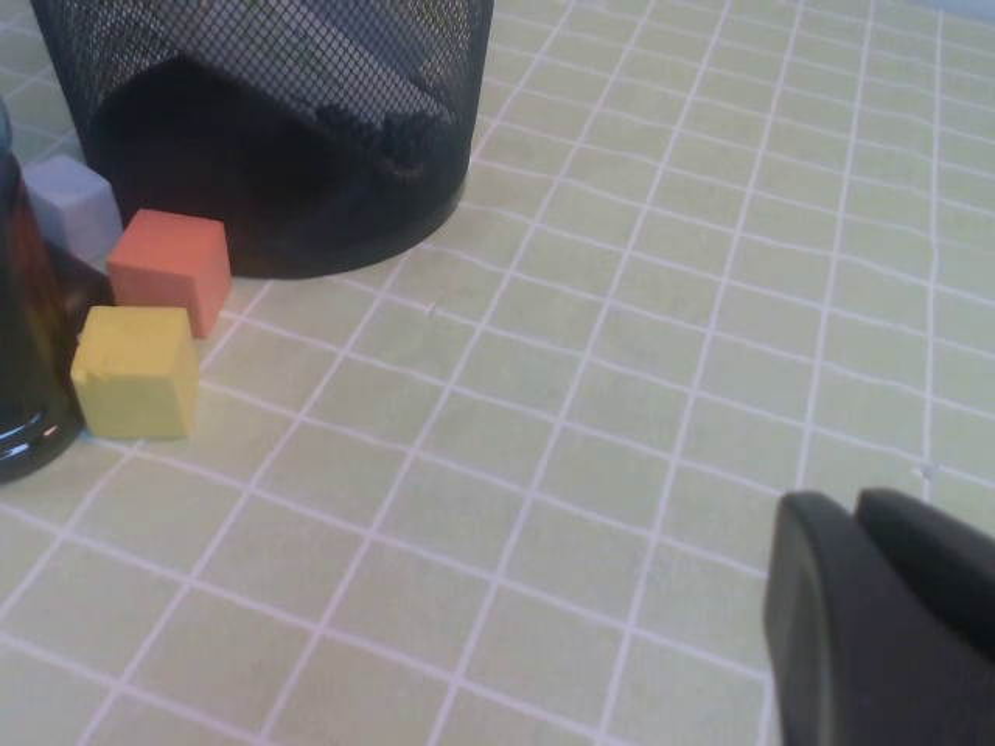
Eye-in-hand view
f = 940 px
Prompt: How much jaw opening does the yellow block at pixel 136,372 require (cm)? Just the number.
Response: 4.6

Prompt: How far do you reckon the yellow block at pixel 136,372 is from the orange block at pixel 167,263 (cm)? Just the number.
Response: 6.0

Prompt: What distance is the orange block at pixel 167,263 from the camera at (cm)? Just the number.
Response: 38.1

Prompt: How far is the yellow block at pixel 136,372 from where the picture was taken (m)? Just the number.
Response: 0.342

